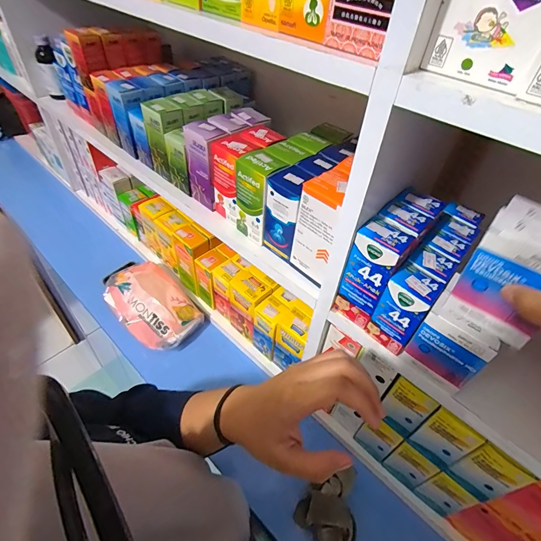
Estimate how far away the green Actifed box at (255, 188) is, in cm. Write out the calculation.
Edge pixels: (277, 144), (244, 235)
Actual size ≈ 12.7 cm
Size in the image = sqrt((277 - 244)^2 + (235 - 144)^2) = 97 px
Focal length ≈ 320 px
Depth = focal length * actual size / size in the image = 320 * 12.7 / 97 = 41.9 cm
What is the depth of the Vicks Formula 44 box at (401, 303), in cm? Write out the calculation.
Edge pixels: (424, 273), (378, 342)
Actual size ≈ 8.3 cm
Size in the image = sqrt((424 - 378)^2 + (342 - 273)^2) = 83 px
Depth = focal length * actual size / size in the image = 320 * 8.3 / 83 = 32.0 cm
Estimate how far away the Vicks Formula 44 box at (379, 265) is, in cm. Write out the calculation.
Edge pixels: (393, 227), (340, 313)
Actual size ≈ 10.5 cm
Size in the image = sqrt((393 - 340)^2 + (313 - 227)^2) = 101 px
Depth = focal length * actual size / size in the image = 320 * 10.5 / 101 = 33.3 cm
